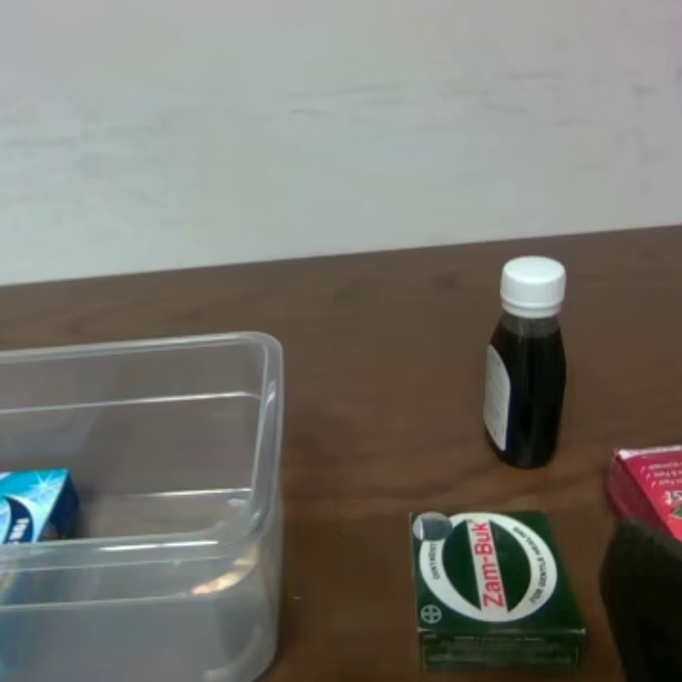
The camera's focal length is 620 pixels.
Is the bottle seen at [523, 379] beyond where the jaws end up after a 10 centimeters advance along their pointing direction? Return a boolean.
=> True
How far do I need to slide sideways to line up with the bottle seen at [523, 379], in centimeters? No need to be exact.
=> Maybe 11 centimeters to the right.
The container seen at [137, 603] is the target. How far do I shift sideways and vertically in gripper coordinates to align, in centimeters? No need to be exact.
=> In the gripper's own frame, pointing the fingers straight at the container seen at [137, 603] calls for a shift of 5 centimeters to the left and 9 centimeters down.
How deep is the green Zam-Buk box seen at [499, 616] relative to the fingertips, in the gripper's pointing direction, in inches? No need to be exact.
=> About 4 inches.
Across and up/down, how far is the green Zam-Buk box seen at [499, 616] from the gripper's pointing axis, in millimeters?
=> You'd move 78 millimeters to the right and 126 millimeters down.
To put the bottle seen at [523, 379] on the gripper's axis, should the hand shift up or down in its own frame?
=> In the gripper frame, the vertical direction toward the bottle seen at [523, 379] is down.
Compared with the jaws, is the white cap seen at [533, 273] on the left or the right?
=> The answer is right.
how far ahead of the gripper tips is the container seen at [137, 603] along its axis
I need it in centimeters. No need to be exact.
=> Close to 8 centimeters.
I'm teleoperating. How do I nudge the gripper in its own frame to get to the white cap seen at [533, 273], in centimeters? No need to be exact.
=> The hand-frame displacement from the fingertips to the white cap seen at [533, 273] is 11 centimeters to the right, 2 centimeters down and 20 centimeters forward.
